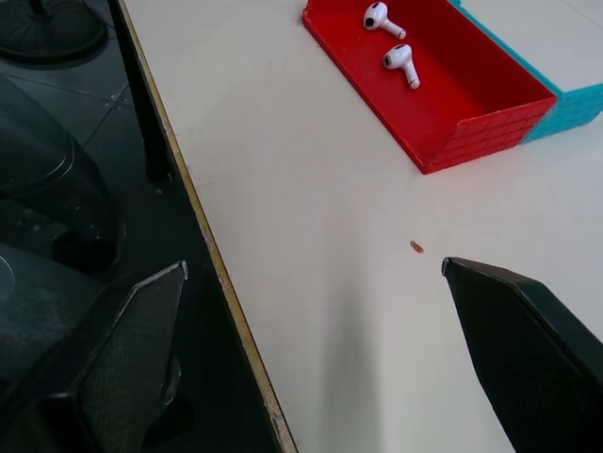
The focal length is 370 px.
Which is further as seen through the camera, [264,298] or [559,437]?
[264,298]

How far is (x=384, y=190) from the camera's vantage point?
19.8 centimetres

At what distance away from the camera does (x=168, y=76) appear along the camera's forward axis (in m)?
0.220

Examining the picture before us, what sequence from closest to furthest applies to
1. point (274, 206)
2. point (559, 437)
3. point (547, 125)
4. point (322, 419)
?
1. point (559, 437)
2. point (322, 419)
3. point (274, 206)
4. point (547, 125)

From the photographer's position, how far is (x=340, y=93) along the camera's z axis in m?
0.237

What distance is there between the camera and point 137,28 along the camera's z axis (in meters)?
0.239

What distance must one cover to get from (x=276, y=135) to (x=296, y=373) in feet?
0.412

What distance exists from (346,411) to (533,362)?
8.5 centimetres

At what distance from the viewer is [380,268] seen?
0.172 metres

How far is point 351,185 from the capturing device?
197mm

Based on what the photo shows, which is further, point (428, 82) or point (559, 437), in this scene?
point (428, 82)

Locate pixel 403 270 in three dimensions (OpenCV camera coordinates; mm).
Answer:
(48, 21, 173)

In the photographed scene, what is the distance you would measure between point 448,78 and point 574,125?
93 millimetres

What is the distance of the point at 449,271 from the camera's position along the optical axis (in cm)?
10.5

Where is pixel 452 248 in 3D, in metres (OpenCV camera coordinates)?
(0.075, 0.012, 0.185)

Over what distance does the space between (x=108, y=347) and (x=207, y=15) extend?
25.9cm

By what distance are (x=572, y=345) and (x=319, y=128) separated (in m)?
0.176

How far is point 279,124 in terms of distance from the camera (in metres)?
0.213

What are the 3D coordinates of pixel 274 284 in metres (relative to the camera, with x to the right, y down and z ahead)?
(-0.011, 0.025, 0.158)

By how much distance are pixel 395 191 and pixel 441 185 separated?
2.9cm

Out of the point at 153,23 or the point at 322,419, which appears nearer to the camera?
the point at 322,419

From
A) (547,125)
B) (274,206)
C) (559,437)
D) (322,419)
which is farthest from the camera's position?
(547,125)

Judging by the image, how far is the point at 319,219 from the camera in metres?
0.181
